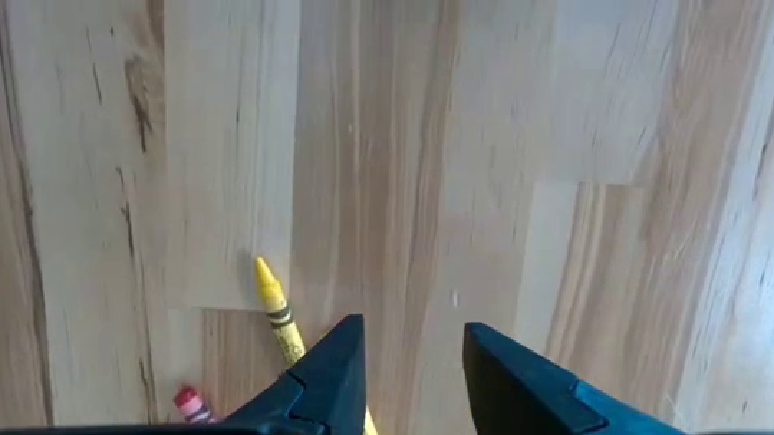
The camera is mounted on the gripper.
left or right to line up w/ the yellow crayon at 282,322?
Left
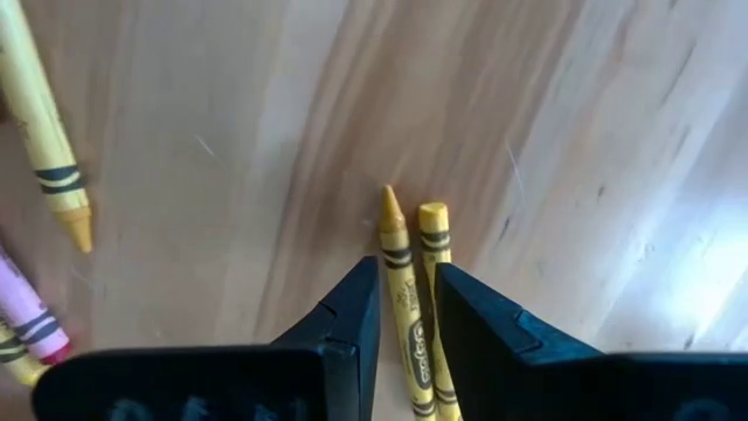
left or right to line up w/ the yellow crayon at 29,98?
Left
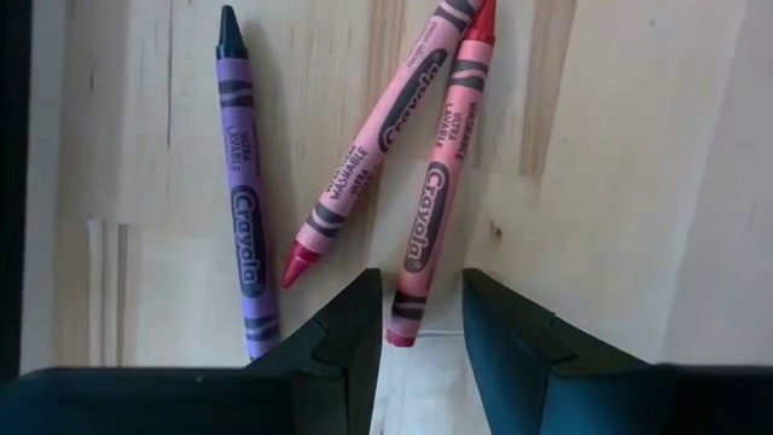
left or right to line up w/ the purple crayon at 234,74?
Left
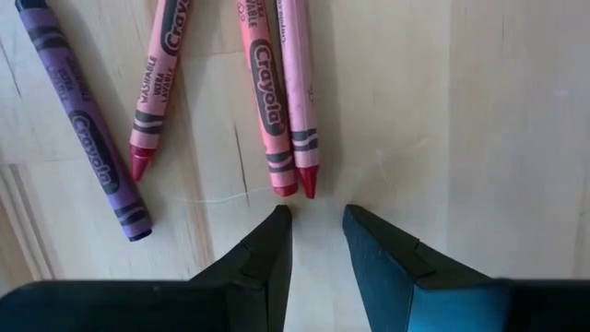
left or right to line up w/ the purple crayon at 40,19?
Left
